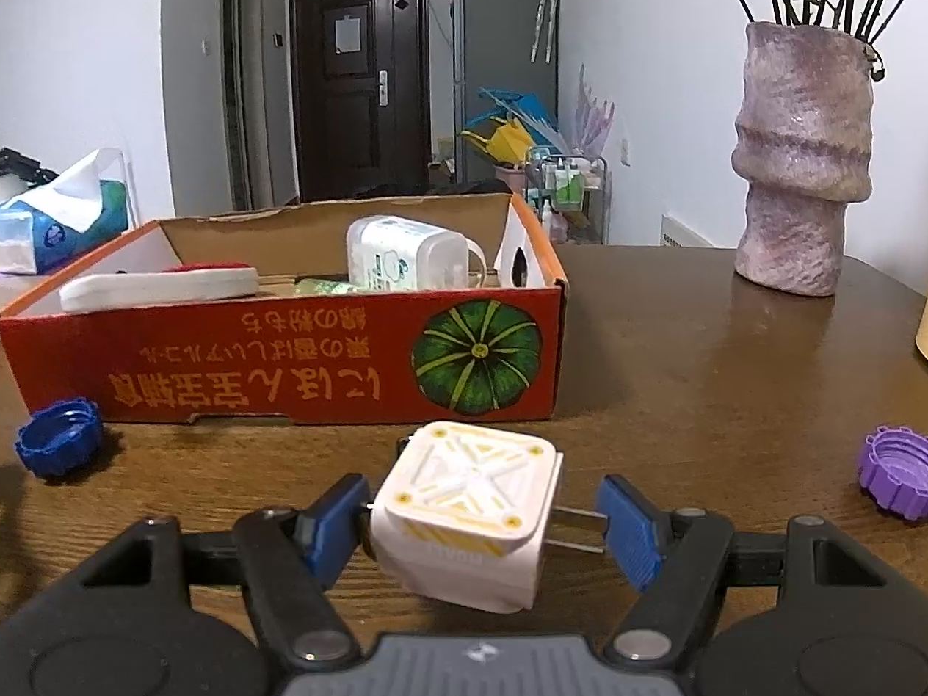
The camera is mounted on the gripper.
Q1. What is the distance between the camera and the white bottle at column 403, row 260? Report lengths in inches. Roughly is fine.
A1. 14

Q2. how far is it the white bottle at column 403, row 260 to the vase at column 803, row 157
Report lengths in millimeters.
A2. 337

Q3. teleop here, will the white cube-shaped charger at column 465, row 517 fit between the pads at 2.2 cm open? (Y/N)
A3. N

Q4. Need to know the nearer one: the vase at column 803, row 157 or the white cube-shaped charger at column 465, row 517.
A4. white cube-shaped charger

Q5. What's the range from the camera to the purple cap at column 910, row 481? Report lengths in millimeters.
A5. 195

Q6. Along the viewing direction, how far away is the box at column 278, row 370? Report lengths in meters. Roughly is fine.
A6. 0.25

